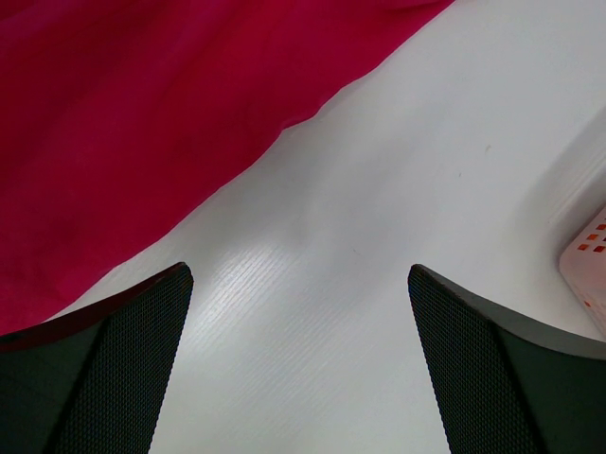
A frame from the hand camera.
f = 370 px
Give the horizontal offset in the image from the fingertips to the crimson cloth at <137, 103>. Measure in inches. Left by 3.3 inches
How far forward is the crimson cloth at <137, 103>, measured from the fingertips along where the gripper points, in inches? 3.5 inches
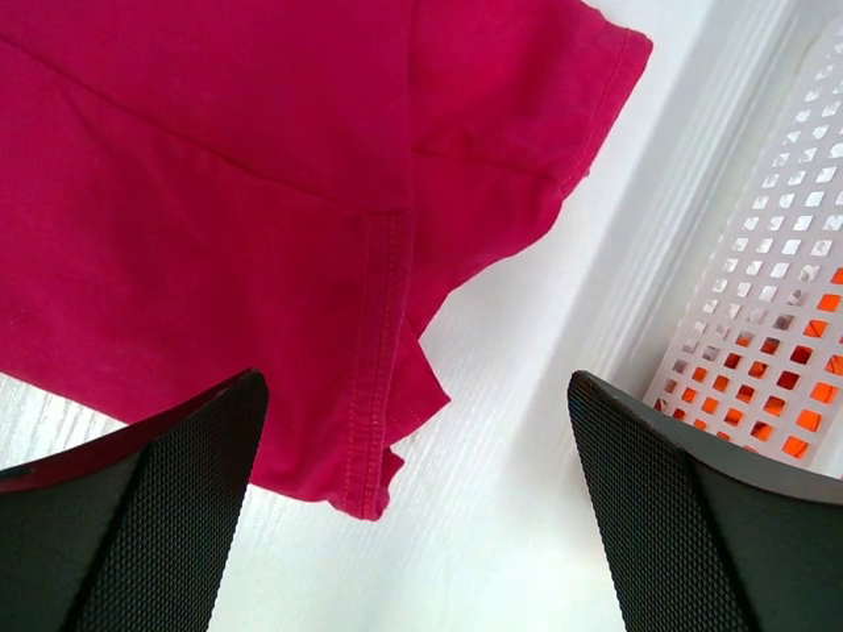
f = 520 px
Give the horizontal offset in the image from the fingertips to the cloth at <256, 183>. Measure in inches. Left by 1.9 inches
How far forward is the cloth at <256, 183>, measured from the fingertips along where the gripper points, in inches? 2.0 inches
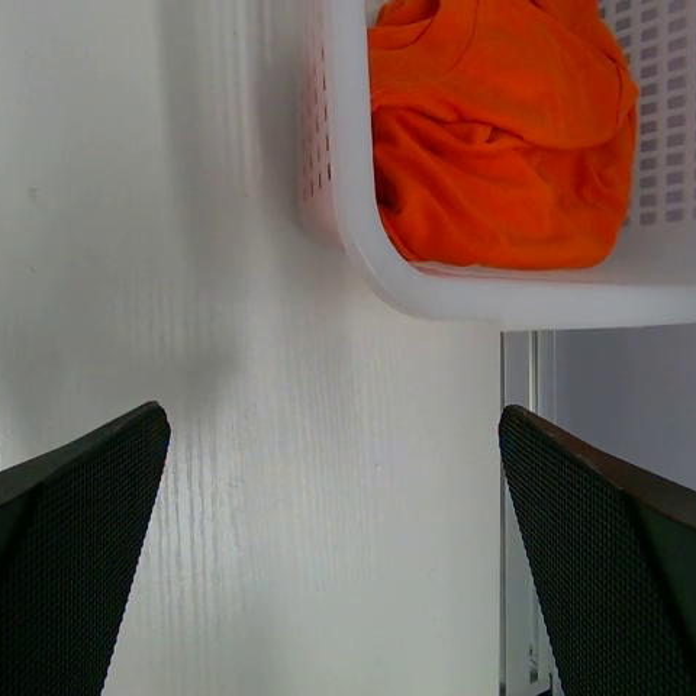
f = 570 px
Give the horizontal offset in the image from the fingertips to the cloth at <503, 100>. Measure in inches. Right by 2.8 inches
How far forward is the cloth at <503, 100>, measured from the fingertips along where the gripper points, in inches? 6.0 inches
